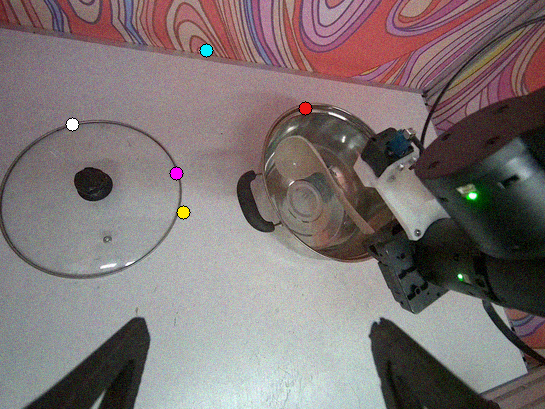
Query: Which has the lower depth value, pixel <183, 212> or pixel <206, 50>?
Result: pixel <183, 212>
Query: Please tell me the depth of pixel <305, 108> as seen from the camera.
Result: 15.8in
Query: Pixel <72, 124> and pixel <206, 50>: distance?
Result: 12.6in
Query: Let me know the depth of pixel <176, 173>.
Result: 16.3in
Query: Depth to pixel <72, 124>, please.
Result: 14.8in
